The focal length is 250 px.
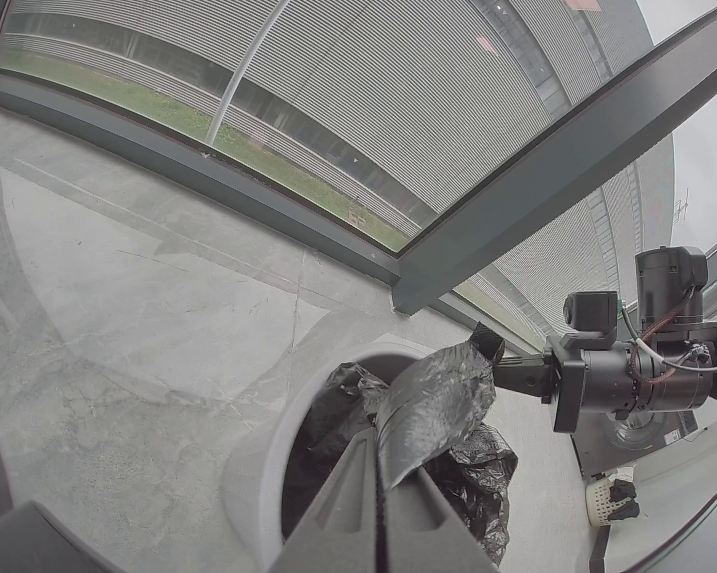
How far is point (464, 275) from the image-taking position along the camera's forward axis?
1.844 ft

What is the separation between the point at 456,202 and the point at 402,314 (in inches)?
12.88

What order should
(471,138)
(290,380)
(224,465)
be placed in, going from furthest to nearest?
(471,138) → (290,380) → (224,465)

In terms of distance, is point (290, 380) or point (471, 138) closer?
point (290, 380)

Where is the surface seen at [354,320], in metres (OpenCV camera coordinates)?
(-0.009, 0.075, 0.541)

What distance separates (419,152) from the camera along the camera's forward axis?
0.51 m

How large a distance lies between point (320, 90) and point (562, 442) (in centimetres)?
193.4

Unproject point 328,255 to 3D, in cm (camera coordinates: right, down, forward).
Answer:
(-7.2, -7.4, 60.2)

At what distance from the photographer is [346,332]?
1.663ft

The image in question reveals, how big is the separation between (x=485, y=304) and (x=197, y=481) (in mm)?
1022

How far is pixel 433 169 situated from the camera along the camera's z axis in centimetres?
54.0

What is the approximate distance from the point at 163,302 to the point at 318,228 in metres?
0.35

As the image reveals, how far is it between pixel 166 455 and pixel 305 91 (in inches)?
23.88

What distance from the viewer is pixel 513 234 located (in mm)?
467

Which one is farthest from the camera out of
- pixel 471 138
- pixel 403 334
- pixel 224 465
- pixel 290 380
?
pixel 403 334

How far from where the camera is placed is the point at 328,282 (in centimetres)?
55.8

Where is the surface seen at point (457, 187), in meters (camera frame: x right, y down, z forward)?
(0.242, -0.247, 0.573)

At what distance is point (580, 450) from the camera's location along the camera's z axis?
108.9 centimetres

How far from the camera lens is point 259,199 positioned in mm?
489

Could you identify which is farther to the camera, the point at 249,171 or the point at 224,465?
the point at 249,171

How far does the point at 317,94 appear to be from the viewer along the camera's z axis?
1.364 feet

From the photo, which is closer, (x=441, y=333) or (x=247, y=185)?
(x=247, y=185)

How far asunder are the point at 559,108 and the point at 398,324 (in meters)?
0.66
